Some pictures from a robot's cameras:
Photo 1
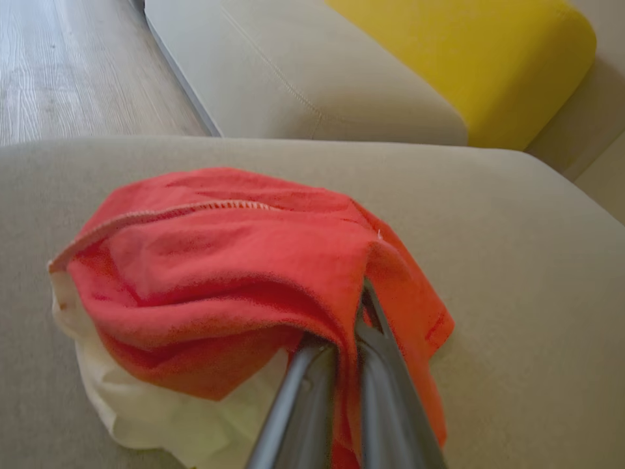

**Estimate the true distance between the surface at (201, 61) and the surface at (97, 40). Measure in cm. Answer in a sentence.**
The surface at (201, 61) and the surface at (97, 40) sit about 59.3 cm from each other.

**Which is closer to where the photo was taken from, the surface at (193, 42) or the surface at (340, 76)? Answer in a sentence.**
In this photo, of the surface at (193, 42) and the surface at (340, 76), the one closer to the camera is the surface at (340, 76).

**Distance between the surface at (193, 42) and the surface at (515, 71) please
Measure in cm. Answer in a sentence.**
Measured point to point, the surface at (193, 42) and the surface at (515, 71) are 87.4 cm apart.

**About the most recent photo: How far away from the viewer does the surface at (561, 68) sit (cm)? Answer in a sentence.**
The photo places the surface at (561, 68) at a depth of 72.5 cm.

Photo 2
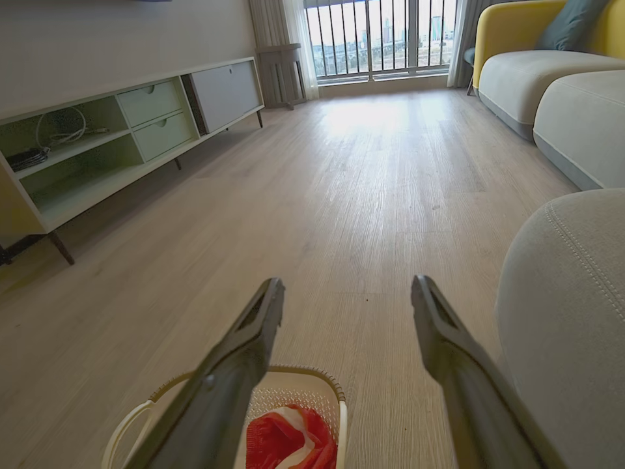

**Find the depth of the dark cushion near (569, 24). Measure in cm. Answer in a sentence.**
The camera is separated from the dark cushion near (569, 24) by 179.3 cm.

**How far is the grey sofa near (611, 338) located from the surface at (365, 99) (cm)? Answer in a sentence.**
distance from the grey sofa near (611, 338) to the surface at (365, 99) is roughly 329.7 cm

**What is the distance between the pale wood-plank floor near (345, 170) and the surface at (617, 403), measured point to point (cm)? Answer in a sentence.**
Measured in 3D, the distance from the pale wood-plank floor near (345, 170) to the surface at (617, 403) is 149.0 cm.

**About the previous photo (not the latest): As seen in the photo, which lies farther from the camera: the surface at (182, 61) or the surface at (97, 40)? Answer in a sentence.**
When the surface at (182, 61) and the surface at (97, 40) are compared by camera distance, the farther is the surface at (97, 40).

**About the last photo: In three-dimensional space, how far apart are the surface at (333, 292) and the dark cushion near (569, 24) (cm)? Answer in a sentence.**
Measured in 3D, the distance from the surface at (333, 292) to the dark cushion near (569, 24) is 232.5 cm.

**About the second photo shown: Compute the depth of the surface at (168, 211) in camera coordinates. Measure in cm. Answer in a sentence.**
The distance from the camera to the surface at (168, 211) is 154.3 cm.

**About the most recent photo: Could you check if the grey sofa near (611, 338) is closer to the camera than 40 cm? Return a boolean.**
True

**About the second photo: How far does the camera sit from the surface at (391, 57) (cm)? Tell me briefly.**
The depth of the surface at (391, 57) is 350.8 cm.

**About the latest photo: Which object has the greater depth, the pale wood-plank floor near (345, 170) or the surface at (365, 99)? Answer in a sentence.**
Comparing the surface at (365, 99) and the pale wood-plank floor near (345, 170), the more distant object is the surface at (365, 99).

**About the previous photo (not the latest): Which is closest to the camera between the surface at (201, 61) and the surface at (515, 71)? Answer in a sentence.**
Checking the surface at (201, 61) against the surface at (515, 71), the one with less depth is the surface at (515, 71).

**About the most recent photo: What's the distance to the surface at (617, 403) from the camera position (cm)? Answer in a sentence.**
From the lens, the surface at (617, 403) is about 22.9 cm away.

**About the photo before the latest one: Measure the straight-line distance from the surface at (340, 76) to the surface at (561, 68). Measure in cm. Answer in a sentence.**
distance from the surface at (340, 76) to the surface at (561, 68) is roughly 56.9 cm

